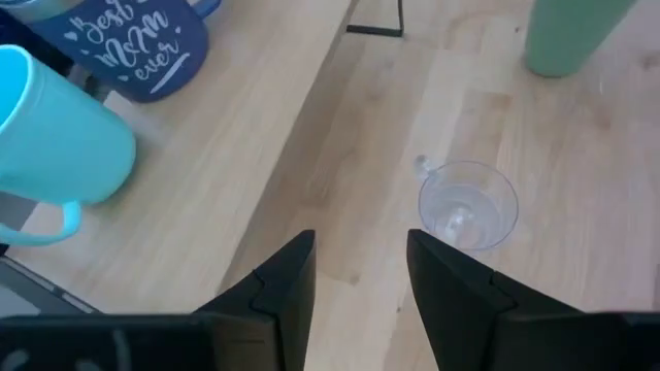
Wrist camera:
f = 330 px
fingertips to the green cup at (571, 24), full move in tool frame pls
(in metres) Answer in JSON. Positive means right and up and forward.
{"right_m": 0.194, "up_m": 0.092, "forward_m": 0.218}
Looking at the gripper, is the cyan mug at (67, 140) off to its left or its right? Answer in JSON.
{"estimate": "left"}
lateral delta fingertips to the dark handled mug at (136, 40)
(in metres) Answer in JSON. Positive means right.
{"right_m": -0.152}
